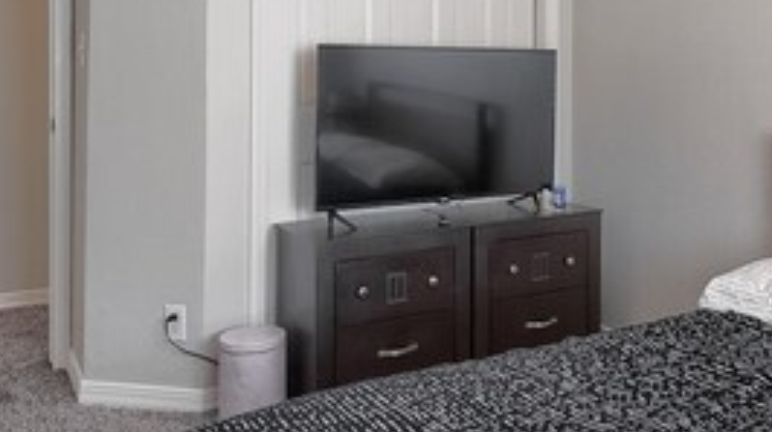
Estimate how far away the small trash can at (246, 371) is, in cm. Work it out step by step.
Edges: (251, 324), (250, 412)
Real span: about 27.3 cm
Span in the image = sqrt((251 - 250)^2 + (412 - 324)^2) = 88 px
Focal length: about 900 px
Depth = focal length * real span / span in the image = 900 * 27.3 / 88 = 279.2 cm
